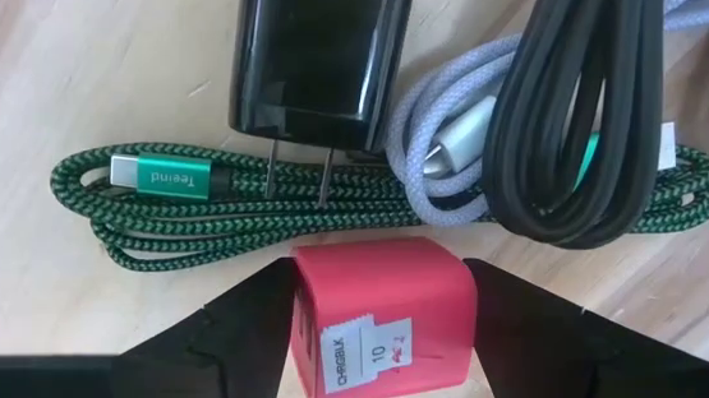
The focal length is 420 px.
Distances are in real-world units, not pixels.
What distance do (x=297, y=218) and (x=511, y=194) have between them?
4.9 centimetres

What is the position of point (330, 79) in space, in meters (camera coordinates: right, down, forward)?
(-0.005, -0.023, 0.080)

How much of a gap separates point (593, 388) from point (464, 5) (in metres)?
0.088

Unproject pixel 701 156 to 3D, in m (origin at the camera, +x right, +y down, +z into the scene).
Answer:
(0.092, -0.011, 0.112)

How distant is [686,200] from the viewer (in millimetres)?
122

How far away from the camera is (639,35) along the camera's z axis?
8.1cm

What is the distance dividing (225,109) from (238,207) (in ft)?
0.086

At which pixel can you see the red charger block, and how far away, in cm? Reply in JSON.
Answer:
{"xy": [376, 314], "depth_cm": 9.2}

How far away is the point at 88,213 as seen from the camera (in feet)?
0.320

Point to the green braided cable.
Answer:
(185, 218)

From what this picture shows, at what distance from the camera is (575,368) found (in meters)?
0.064

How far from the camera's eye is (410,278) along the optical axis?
9.6 cm

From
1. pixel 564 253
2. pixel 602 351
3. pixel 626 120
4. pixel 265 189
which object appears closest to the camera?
pixel 602 351

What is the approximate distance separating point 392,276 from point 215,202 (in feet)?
0.155

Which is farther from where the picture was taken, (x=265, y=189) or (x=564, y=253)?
(x=564, y=253)

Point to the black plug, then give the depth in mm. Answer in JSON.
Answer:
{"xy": [318, 46], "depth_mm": 78}

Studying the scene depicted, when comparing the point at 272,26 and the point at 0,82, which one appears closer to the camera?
the point at 272,26

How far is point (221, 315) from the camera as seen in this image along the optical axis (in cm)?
7.1

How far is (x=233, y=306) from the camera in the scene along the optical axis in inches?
2.93

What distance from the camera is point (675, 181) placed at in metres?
0.110
